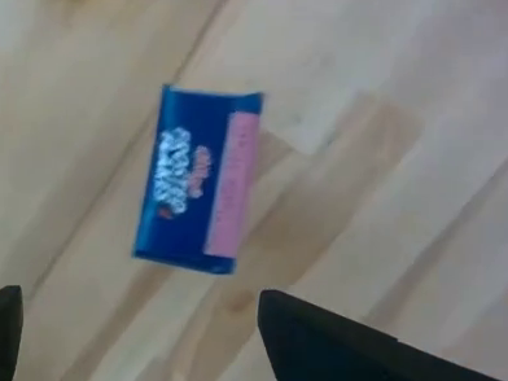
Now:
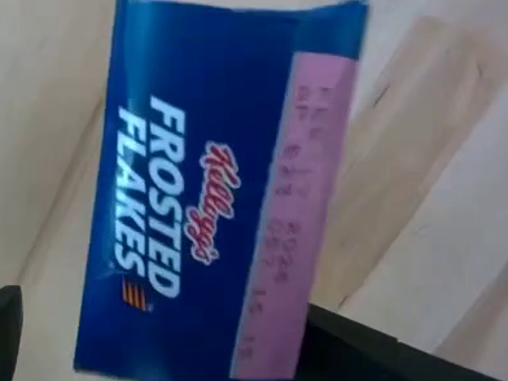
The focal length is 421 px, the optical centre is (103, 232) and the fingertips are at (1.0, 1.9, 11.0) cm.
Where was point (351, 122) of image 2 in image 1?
[312, 155]
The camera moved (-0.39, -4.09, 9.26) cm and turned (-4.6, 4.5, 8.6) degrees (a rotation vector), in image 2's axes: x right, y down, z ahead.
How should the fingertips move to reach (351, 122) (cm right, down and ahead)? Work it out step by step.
Match in image 1: (312, 155)
Lens distortion: small
With the camera's turn undone = (312, 155) rotated by (4.6, -4.5, -8.6) degrees = (260, 95)
Disparity in x = 260 - 351 = -91 px
Pixels from centre = 260 - 103 = 157 px
Depth = (focal length * move right - pixels from centre * move ahead) / disparity = (421 * (-0.39) - 157 * 9.26) / (-91) = (-164.19 - 1453.82) / (-91) = -1618.01 / (-91) = 17.8 cm
Right of the camera ~ 10.7 cm
Down from the camera ~ -4.7 cm
Offset = (right, down, depth) - fingertips = (10.7, -4.7, 17.8) - (1.0, 1.9, 11.0) = (9.7, -6.6, 6.8) cm
Between the fingers? no
